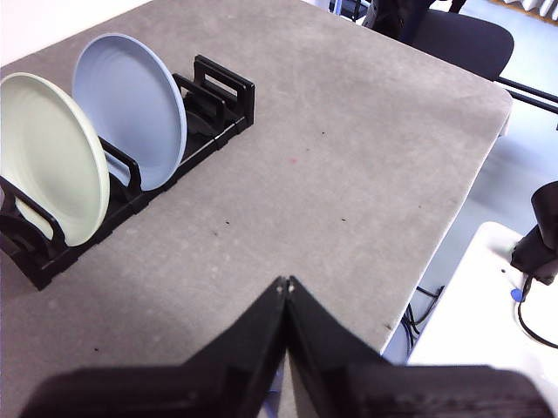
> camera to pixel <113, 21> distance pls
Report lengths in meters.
0.829 meters
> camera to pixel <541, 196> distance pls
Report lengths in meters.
0.480 meters
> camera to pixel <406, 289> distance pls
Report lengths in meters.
0.508 meters
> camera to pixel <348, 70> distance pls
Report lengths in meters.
0.802 meters
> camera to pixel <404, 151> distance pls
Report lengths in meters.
0.668 meters
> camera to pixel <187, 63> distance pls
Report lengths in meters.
0.766 meters
